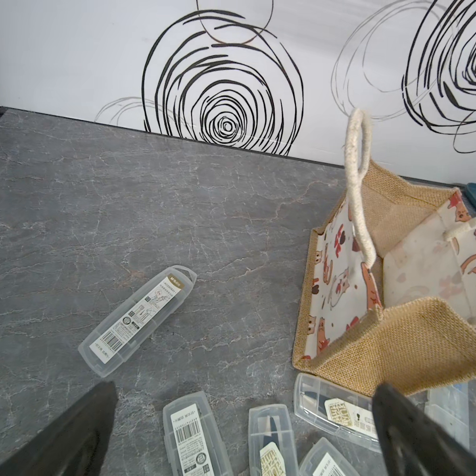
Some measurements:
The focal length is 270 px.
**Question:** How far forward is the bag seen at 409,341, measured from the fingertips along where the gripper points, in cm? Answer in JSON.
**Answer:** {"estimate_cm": 13.2}

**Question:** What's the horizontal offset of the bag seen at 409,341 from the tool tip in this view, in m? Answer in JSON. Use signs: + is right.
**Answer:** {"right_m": 0.164}

